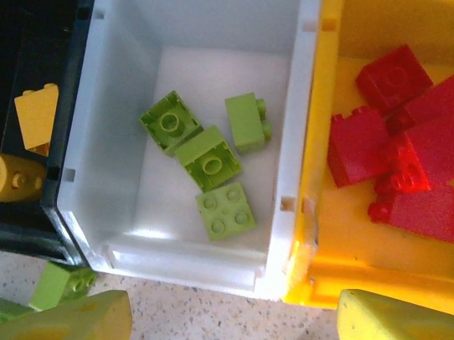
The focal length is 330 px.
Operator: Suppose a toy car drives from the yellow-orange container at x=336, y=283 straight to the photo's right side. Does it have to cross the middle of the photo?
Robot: No.
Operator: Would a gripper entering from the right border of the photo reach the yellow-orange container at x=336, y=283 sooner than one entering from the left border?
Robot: Yes.
